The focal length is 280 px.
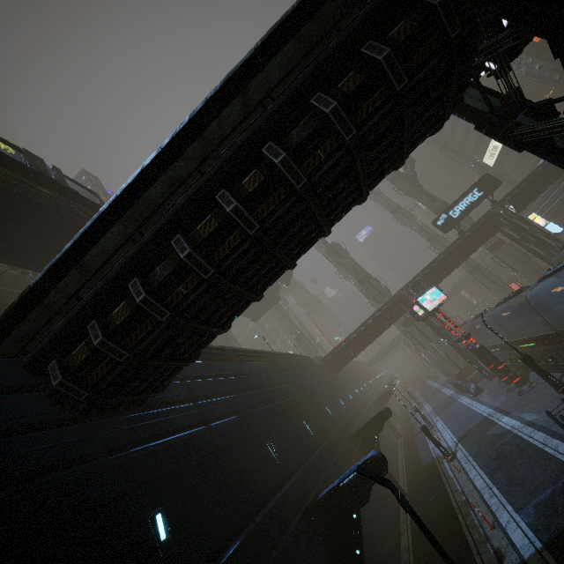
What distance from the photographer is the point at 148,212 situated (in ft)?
20.4

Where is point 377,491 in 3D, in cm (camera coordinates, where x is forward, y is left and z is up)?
(1827, -619, -1356)

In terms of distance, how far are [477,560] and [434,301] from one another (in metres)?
16.2

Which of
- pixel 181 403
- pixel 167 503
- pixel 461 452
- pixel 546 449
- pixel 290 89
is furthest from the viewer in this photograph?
pixel 461 452

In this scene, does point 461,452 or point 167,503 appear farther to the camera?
point 461,452

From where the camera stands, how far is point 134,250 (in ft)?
20.0

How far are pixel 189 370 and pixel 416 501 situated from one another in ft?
56.0

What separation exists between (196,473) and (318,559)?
17.1 feet

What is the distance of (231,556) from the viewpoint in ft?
23.1

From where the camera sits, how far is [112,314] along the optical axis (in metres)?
6.20

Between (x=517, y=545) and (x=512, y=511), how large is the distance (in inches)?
68.8

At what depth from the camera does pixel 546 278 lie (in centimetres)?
1642

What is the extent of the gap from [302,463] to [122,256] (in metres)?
13.1

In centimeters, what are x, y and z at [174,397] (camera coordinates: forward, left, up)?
(968, 368, -395)

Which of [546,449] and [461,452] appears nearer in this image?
[546,449]

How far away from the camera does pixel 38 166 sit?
1570 centimetres

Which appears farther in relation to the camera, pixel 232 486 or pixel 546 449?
pixel 546 449

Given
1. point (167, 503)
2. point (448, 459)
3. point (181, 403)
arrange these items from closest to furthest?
point (167, 503)
point (181, 403)
point (448, 459)

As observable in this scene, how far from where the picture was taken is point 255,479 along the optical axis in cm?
1009

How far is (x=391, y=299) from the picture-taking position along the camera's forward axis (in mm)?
32875

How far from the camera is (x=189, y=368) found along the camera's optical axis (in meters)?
11.6

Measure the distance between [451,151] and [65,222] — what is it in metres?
64.3

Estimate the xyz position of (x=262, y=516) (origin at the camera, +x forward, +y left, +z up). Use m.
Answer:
(8.78, 0.62, -7.31)
